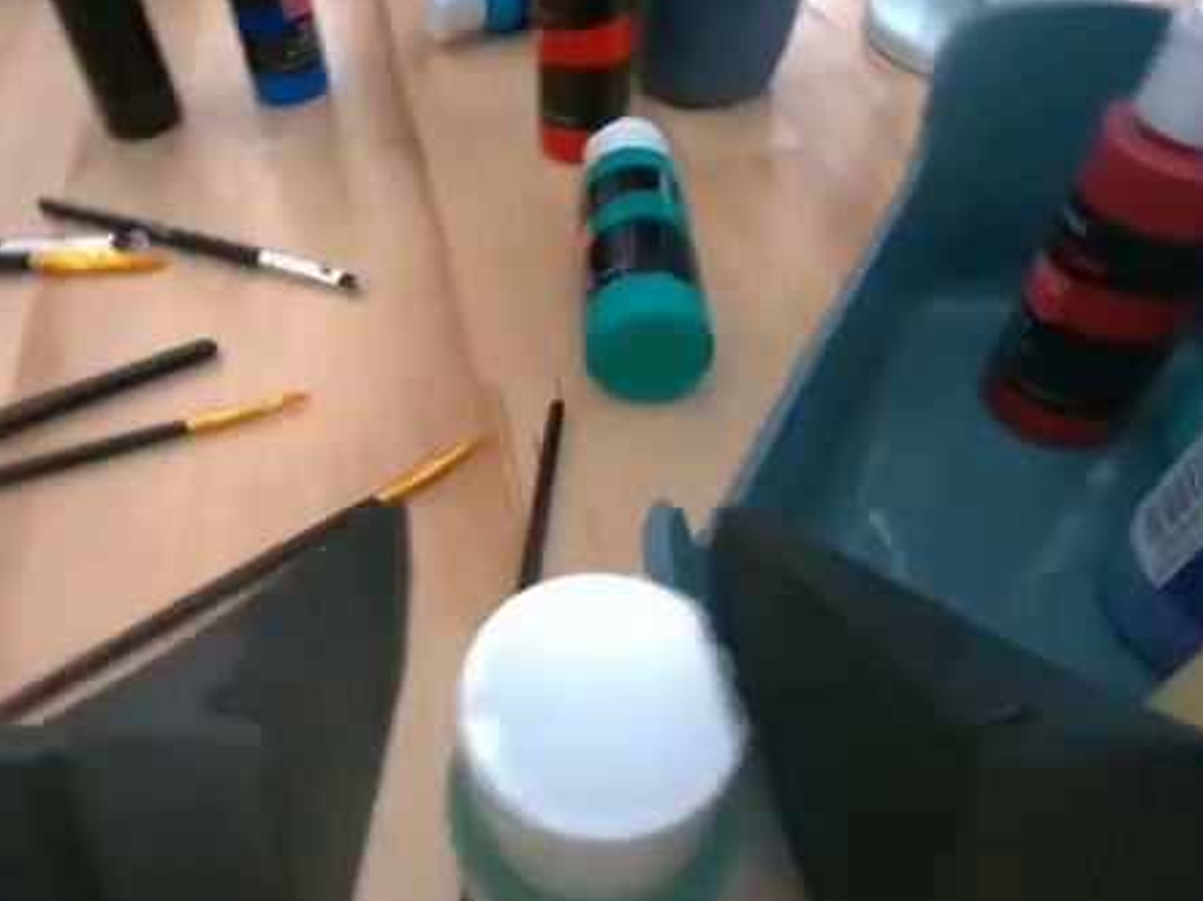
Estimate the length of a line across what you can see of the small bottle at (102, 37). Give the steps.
Actual size ≈ 3.0 cm
Edges: (75, 48), (148, 19)
Size in pixels = √((148 − 75)² + (48 − 19)²) = 79 px
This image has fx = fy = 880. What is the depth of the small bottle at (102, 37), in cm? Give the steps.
Distance = focal length × actual size / size in pixels = 880 × 3.0 / 79 = 33.4 cm
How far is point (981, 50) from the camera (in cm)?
19.9
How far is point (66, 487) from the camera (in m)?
0.236
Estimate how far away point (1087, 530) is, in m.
0.196
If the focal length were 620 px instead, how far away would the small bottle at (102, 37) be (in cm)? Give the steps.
Distance = focal length × actual size / size in pixels = 620 × 3.0 / 79 = 23.5 cm
